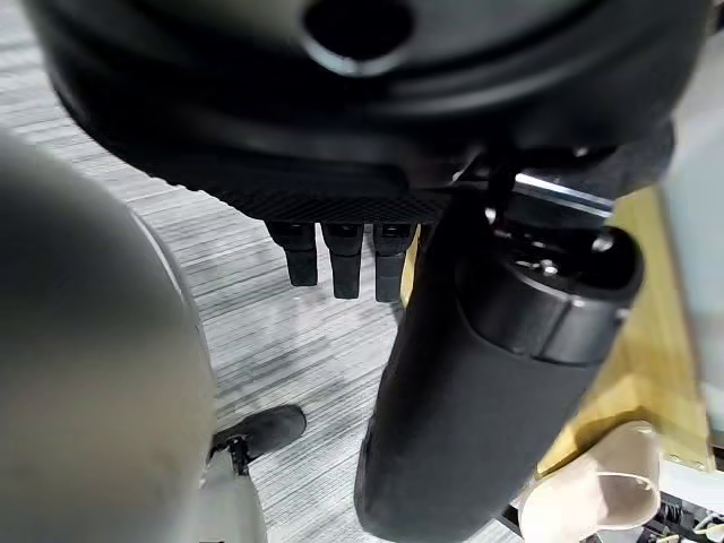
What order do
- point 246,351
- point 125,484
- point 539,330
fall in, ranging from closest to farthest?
point 539,330, point 125,484, point 246,351

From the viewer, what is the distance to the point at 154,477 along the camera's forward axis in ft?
0.466

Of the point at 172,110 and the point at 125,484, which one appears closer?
the point at 172,110

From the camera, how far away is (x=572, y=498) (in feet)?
1.316

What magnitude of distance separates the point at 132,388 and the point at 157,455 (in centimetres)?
3.1

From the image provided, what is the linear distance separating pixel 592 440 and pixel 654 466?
6.5 cm

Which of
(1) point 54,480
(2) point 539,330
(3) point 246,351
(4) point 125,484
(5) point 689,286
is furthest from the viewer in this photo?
(3) point 246,351

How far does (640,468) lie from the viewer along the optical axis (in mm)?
397

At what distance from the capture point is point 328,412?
1.997 feet

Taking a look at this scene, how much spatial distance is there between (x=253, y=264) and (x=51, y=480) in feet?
1.566

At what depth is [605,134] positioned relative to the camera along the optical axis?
0.049 meters

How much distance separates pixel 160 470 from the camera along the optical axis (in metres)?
0.146

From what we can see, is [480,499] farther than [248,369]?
No

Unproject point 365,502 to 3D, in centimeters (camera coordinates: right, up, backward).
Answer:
(-0.3, -5.0, -7.8)

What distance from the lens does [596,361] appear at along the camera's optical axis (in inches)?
2.08

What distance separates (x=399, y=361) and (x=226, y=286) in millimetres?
542

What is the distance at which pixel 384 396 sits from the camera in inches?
2.69

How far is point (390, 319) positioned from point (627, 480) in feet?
1.324

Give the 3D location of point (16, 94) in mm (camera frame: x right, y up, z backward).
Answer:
(-492, 258, -455)

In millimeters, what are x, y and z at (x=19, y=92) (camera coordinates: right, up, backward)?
(-489, 262, -456)

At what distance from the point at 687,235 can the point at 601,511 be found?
13.52 inches

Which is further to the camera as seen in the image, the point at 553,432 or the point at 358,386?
the point at 358,386

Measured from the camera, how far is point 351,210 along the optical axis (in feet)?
0.279
